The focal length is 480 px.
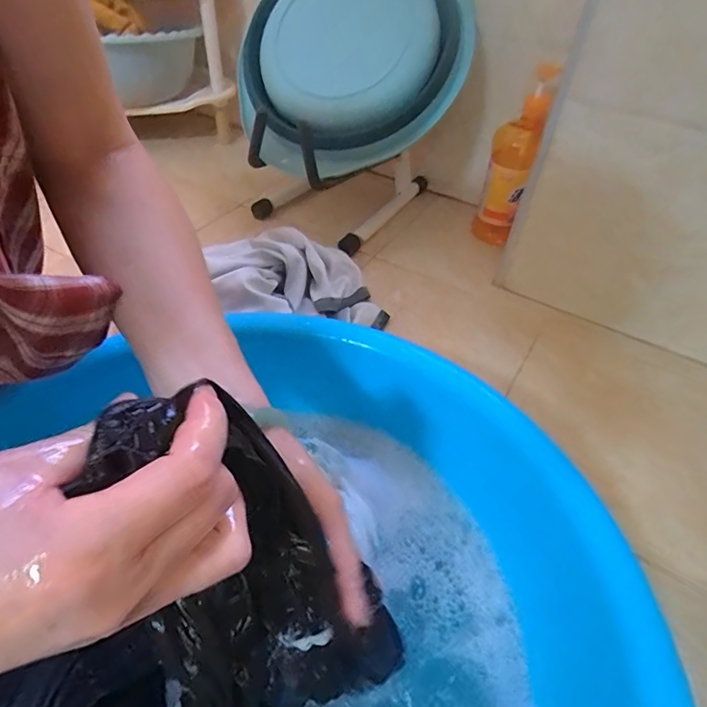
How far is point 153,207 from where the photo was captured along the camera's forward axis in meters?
0.308

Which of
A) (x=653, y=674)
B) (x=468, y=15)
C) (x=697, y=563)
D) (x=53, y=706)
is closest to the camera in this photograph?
(x=653, y=674)

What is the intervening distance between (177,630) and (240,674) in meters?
0.036

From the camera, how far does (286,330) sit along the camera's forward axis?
0.449 m

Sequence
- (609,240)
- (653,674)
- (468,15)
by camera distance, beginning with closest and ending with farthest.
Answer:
(653,674) → (609,240) → (468,15)

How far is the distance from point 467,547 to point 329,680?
0.188 m

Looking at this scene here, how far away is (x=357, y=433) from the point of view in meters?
0.455

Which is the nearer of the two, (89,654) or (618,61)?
(89,654)

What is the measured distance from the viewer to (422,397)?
0.414 meters

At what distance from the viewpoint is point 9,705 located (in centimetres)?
29.6

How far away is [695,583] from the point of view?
0.456 metres

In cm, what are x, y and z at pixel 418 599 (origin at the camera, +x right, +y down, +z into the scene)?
(5.1, 19.2, 37.0)

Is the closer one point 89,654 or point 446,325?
point 89,654

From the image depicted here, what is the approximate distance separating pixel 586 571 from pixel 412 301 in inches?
19.62

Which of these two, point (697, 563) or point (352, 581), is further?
point (697, 563)

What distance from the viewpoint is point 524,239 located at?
28.95 inches

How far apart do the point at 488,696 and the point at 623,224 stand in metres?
0.573

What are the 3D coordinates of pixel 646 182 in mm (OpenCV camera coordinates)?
(363, -213, 589)

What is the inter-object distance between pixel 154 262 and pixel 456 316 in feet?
1.666

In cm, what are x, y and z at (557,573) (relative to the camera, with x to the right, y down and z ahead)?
(14.1, 15.1, 32.8)

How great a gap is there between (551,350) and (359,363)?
1.186 ft

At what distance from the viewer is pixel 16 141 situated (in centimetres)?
25.4

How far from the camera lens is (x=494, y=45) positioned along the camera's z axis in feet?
2.495
